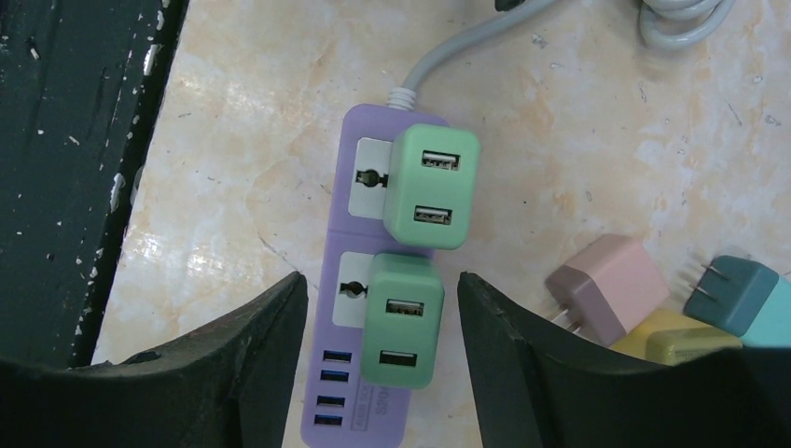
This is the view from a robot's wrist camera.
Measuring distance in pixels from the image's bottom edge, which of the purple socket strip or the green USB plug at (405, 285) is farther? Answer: the green USB plug
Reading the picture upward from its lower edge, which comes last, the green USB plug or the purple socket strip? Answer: the green USB plug
